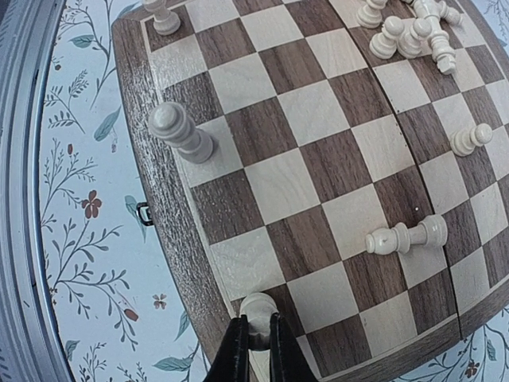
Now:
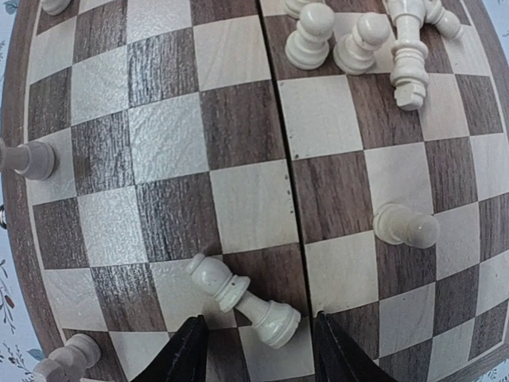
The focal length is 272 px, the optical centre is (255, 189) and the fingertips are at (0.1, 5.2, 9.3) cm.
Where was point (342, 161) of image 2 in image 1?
[422, 111]
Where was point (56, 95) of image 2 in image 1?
[197, 93]
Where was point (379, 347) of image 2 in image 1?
[480, 236]
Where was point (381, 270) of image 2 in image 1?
[464, 177]
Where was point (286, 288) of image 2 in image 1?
[416, 198]
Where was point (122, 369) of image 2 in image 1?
[300, 320]
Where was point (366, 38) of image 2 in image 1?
[420, 33]
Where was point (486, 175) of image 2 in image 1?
[502, 107]
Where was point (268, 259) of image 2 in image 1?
[401, 180]
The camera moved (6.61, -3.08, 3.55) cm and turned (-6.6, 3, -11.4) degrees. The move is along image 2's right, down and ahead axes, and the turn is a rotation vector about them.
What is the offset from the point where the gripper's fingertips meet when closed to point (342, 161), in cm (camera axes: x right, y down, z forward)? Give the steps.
In image 1: (422, 111)
Lens distortion: too large to triangulate
Depth by eye ≈ 9.7 cm
Right of the camera = (x − centre x) × depth / focal length = (342 − 255) × 9.7 / 272 = 3.1 cm
Down from the camera = (y − centre y) × depth / focal length = (161 − 189) × 9.7 / 272 = -1.0 cm
Offset = (right, down, depth) − fingertips = (3.1, -1.0, 9.7) − (0.1, 5.2, 9.3) = (3.0, -6.2, 0.4) cm
Between the fingers? no
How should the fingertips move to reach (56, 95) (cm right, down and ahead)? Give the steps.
In image 1: (197, 93)
Lens distortion: too large to triangulate
Depth by eye ≈ 9.7 cm
Right of the camera ≈ -9.2 cm
Down from the camera ≈ -4.3 cm
Offset = (right, down, depth) − fingertips = (-9.2, -4.3, 9.7) − (0.1, 5.2, 9.3) = (-9.3, -9.5, 0.4) cm
Between the fingers? no
